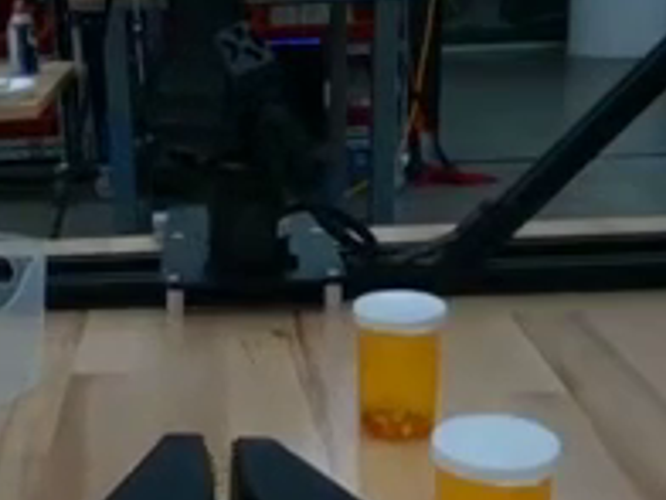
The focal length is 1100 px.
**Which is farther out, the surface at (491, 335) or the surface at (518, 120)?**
the surface at (518, 120)

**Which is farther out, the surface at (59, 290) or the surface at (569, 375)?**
the surface at (59, 290)

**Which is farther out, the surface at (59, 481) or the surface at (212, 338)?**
the surface at (212, 338)

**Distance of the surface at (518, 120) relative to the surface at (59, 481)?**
around 438.4 cm

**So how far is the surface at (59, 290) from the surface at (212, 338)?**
around 13.1 cm

